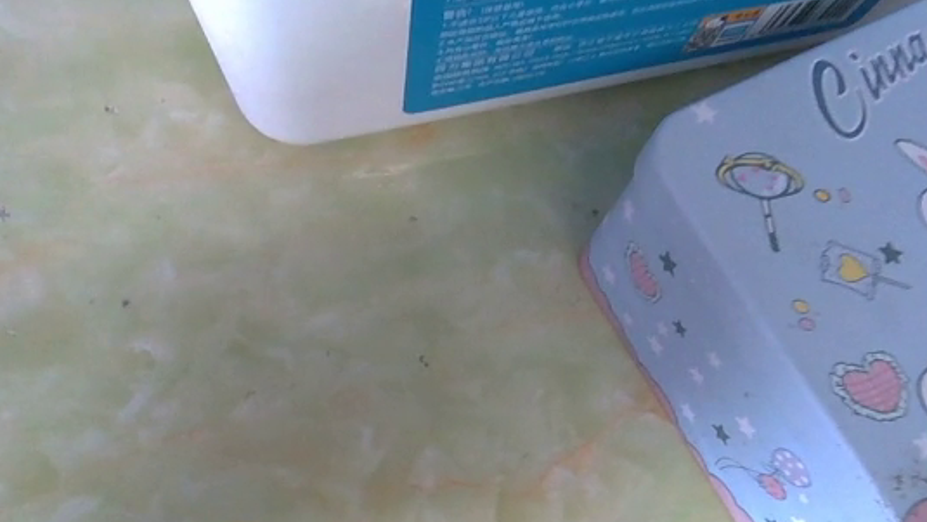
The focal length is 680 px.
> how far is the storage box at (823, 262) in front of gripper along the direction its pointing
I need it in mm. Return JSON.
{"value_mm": 78}
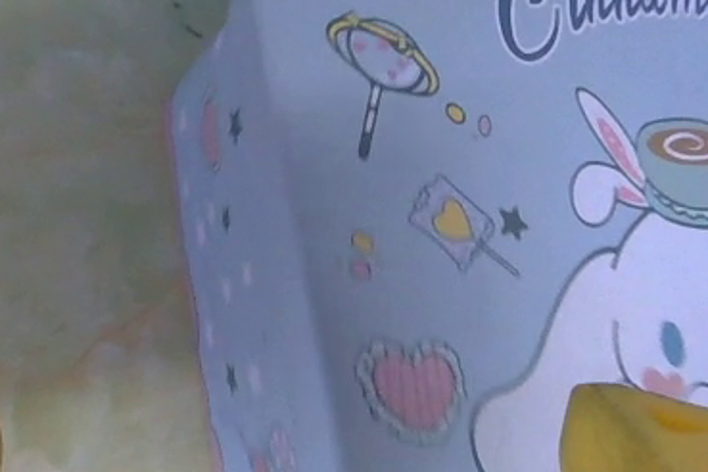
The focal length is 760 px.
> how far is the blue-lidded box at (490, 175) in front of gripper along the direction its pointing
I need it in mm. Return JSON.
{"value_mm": 46}
